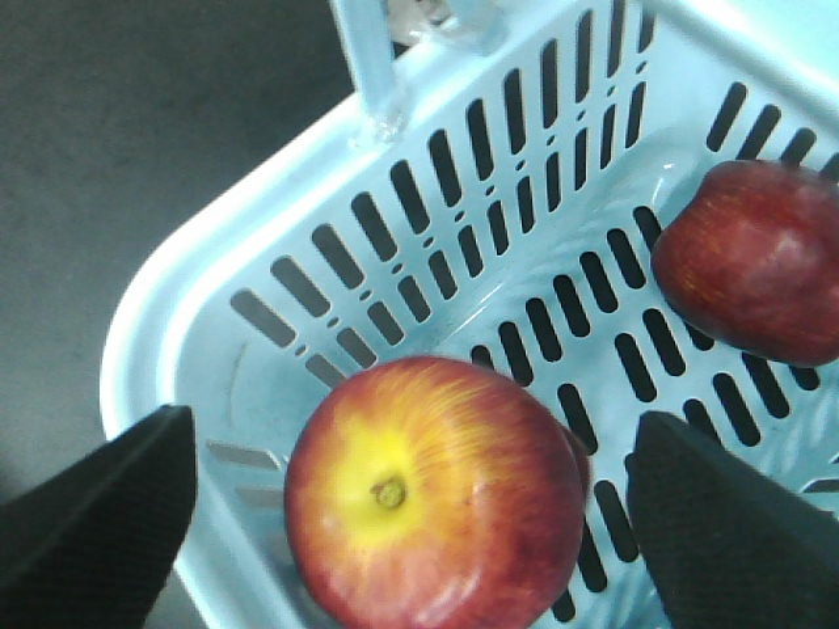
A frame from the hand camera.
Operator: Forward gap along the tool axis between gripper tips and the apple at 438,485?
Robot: 2.8 cm
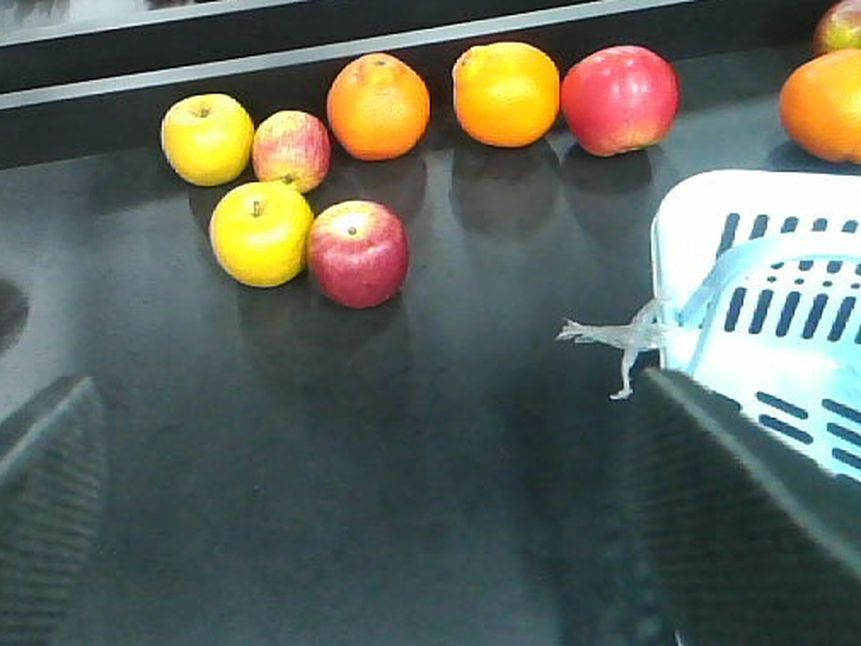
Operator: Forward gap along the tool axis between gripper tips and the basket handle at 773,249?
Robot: 23.4 cm
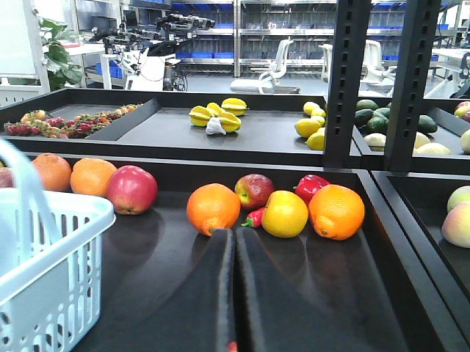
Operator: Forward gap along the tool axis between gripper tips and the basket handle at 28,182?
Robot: 22.2 cm
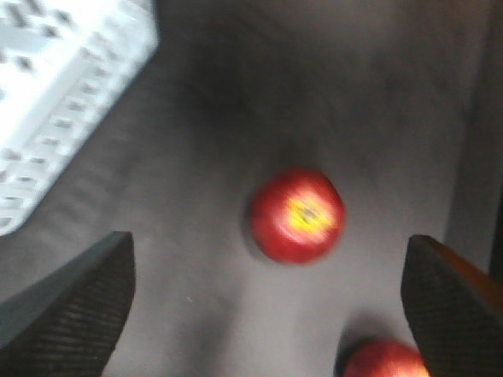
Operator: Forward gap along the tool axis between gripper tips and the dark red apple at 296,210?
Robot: 17.0 cm
